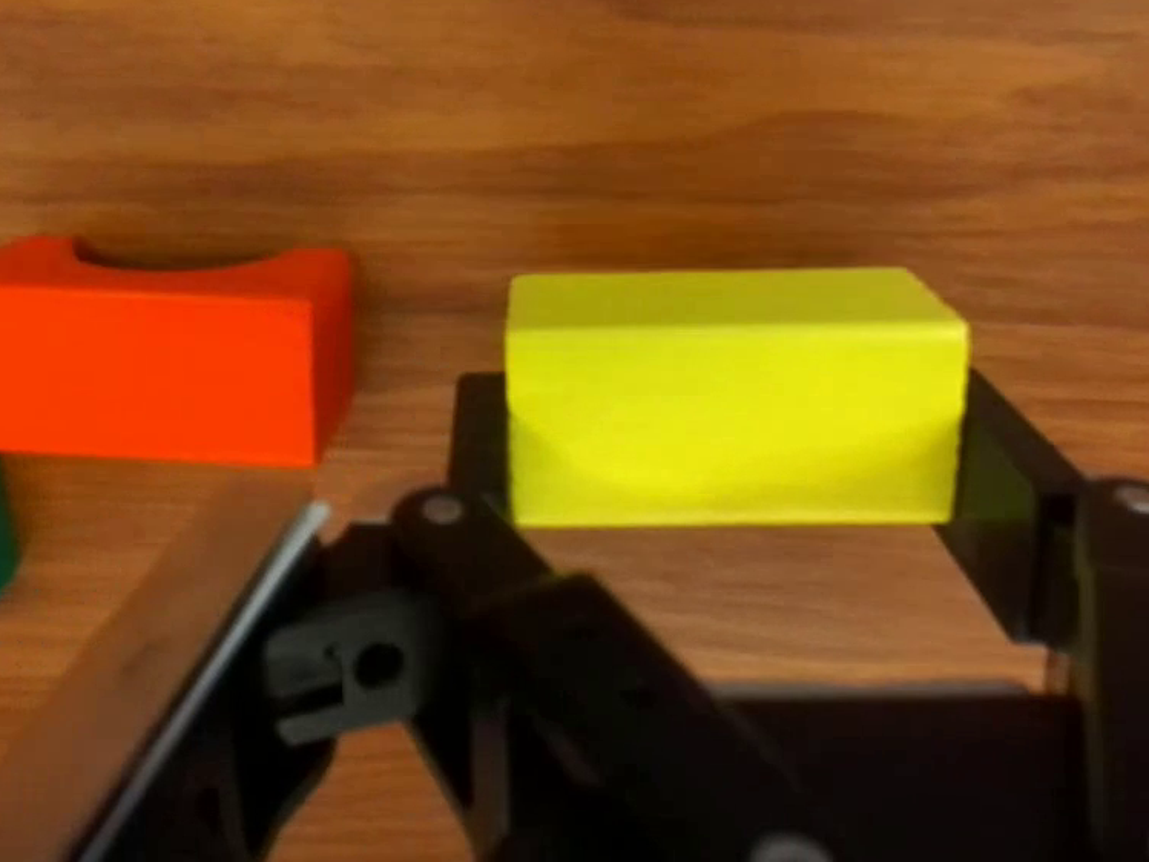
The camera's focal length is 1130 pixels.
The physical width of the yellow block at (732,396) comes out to 4 centimetres.
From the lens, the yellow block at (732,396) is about 15 centimetres away.
